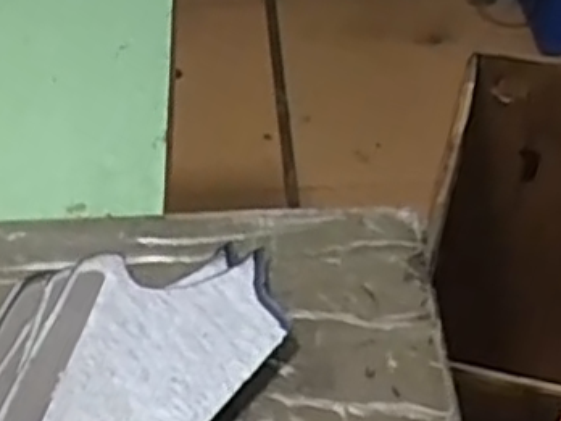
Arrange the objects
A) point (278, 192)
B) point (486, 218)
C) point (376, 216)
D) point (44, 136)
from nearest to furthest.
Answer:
point (376, 216) < point (44, 136) < point (486, 218) < point (278, 192)

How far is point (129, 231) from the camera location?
0.503 meters

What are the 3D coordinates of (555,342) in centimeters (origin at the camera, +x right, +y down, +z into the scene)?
(28.0, 13.4, 102.8)

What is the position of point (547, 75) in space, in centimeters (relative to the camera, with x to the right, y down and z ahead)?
(21.9, -11.2, 80.2)

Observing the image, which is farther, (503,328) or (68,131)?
(503,328)

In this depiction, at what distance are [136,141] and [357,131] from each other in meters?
1.150

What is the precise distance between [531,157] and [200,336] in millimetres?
511

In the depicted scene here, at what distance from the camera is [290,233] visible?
506mm

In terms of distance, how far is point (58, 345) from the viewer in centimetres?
45.1

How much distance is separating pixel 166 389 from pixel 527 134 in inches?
20.52

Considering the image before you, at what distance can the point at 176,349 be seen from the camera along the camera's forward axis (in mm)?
452

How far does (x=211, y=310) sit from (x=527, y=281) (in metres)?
0.595

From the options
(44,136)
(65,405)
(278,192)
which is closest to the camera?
(65,405)

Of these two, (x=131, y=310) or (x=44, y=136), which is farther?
(x=44, y=136)

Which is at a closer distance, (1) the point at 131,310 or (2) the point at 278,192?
(1) the point at 131,310

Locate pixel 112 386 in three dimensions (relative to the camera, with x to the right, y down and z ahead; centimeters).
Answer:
(-7.7, 8.0, 43.9)

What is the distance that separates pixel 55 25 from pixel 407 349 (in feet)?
1.234

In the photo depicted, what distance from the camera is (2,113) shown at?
0.632 meters

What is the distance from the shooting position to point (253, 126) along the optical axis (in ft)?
5.334

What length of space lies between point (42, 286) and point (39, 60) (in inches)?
9.37

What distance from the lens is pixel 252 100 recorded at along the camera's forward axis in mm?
1661

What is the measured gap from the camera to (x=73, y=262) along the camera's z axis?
48.4 centimetres

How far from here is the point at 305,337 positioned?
0.469m
